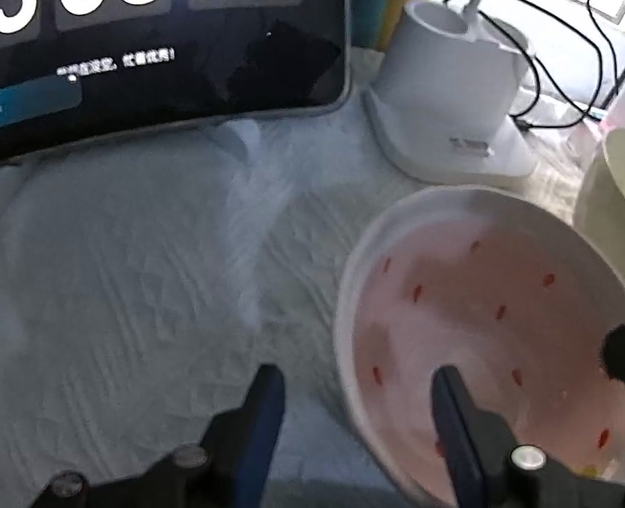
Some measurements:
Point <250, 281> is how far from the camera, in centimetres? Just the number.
18
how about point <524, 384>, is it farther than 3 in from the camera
yes
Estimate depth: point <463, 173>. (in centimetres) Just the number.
22
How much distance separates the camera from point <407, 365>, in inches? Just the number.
6
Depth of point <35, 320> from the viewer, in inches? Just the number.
6
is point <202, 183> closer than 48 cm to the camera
yes
